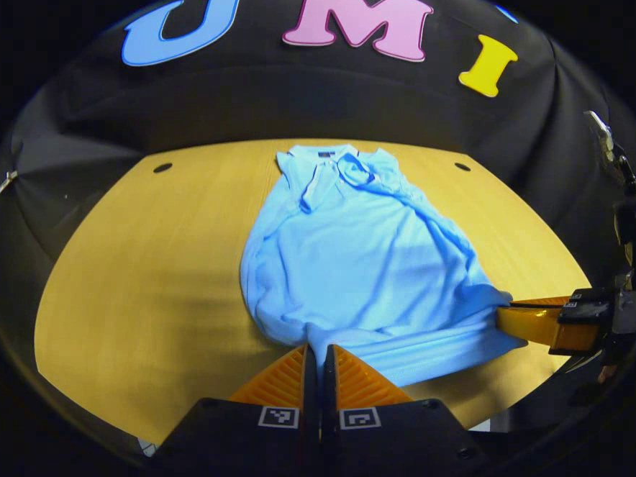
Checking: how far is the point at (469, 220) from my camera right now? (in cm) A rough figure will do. around 37 centimeters
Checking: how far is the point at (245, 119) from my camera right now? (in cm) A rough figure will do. around 51 centimeters
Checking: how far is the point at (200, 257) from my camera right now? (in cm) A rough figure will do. around 27 centimeters
